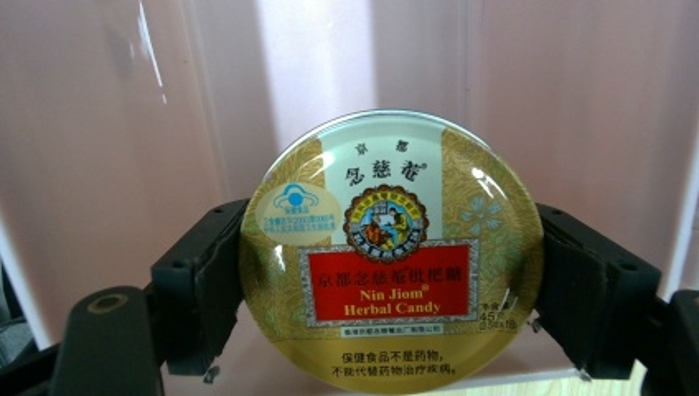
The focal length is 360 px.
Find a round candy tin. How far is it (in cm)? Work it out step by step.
Pixel: (391, 241)
Opposite edges: (241, 251), (541, 251)
Size in the image = 541 - 241 = 300 px
Actual size ≈ 6.1 cm
Depth = focal length * actual size / size in the image = 360 * 6.1 / 300 = 7.3 cm
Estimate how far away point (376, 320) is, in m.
0.072
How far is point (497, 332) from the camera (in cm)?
7.3
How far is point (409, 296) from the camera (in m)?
0.071
